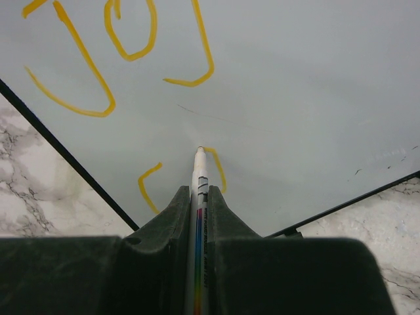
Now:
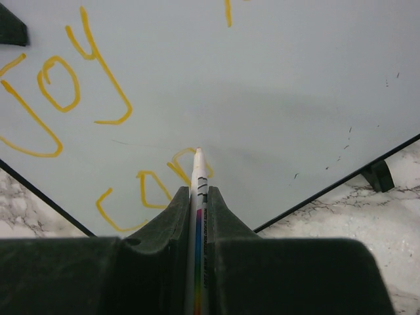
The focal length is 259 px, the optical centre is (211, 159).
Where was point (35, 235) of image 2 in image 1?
[19, 211]
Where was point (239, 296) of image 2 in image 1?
on the gripper
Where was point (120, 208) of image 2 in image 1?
[165, 188]
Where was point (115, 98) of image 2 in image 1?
[197, 52]
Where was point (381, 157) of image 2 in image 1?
out of view
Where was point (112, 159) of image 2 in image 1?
[172, 129]
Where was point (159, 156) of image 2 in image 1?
[227, 131]
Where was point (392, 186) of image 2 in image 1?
out of view
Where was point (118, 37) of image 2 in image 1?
out of view
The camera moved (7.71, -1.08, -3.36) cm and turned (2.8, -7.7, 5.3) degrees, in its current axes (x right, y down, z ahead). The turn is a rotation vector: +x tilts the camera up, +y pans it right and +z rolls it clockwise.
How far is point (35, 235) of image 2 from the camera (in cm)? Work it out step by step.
In image 1: (19, 211)
Lens distortion: small
With the camera's turn undone = (19, 211) rotated by (-2.8, 7.7, -5.3) degrees = (72, 234)
Parallax in x = 72 - 35 = 37 px
Pixels from centre = 72 - 211 = -139 px
Depth = (focal length * move right - pixels from centre * move ahead) / parallax = (259 * 7.71 - (-139) * (-3.36)) / 37 = (1996.89 - 467.04) / 37 = 1529.85 / 37 = 41.3 cm
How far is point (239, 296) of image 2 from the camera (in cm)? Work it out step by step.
In image 1: it moves with the camera, so can't triangulate
Estimated depth ≈ 3.0 cm
